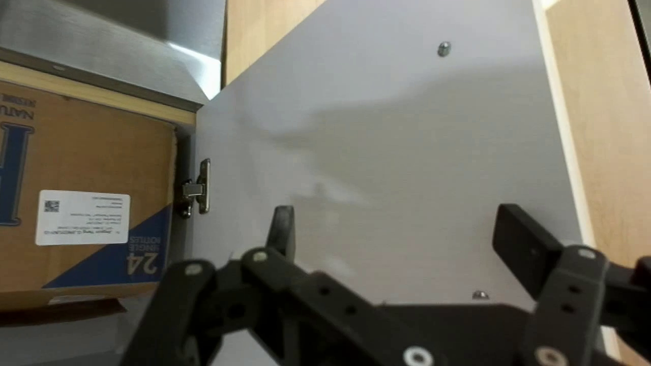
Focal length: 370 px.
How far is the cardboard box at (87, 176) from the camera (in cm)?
37.2
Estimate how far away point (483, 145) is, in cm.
17.4
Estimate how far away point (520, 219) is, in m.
0.143
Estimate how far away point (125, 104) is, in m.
0.404
